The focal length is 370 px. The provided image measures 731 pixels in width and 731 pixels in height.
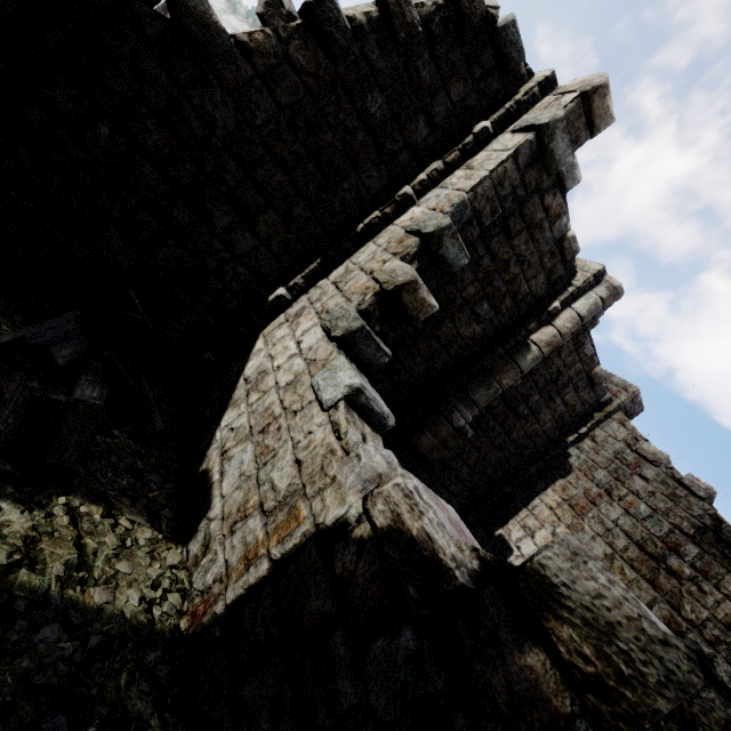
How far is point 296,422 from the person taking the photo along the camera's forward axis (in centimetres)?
396

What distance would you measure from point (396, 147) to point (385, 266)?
2.29m

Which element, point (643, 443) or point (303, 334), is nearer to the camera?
point (303, 334)

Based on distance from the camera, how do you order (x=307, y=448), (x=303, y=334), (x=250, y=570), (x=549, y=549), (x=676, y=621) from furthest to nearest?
1. (x=676, y=621)
2. (x=303, y=334)
3. (x=307, y=448)
4. (x=250, y=570)
5. (x=549, y=549)

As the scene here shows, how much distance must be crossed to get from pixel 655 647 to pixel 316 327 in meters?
4.43

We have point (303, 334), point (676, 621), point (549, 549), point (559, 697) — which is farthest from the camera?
point (676, 621)

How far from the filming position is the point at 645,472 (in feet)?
32.5

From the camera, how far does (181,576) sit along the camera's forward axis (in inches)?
131

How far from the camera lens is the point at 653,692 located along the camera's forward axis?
1446 millimetres

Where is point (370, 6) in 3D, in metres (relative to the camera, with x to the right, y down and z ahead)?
(0.07, -5.04, 5.13)

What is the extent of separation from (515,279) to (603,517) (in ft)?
22.6

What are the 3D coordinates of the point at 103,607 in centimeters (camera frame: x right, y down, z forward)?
(-187, 173, 261)

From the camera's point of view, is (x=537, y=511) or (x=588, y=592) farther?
(x=537, y=511)

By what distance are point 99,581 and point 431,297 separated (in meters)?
4.50

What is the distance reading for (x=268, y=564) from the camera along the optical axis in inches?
116

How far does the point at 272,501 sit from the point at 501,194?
5.49 m

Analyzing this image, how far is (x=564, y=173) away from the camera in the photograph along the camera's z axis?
7156 mm

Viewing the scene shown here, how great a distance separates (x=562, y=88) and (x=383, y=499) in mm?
7051

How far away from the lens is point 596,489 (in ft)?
33.7

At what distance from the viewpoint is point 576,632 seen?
1.67 meters

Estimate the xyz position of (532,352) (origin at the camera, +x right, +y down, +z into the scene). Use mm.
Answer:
(3884, -305, 8484)

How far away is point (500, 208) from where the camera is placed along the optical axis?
5859 millimetres

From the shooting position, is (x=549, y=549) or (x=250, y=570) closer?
(x=549, y=549)
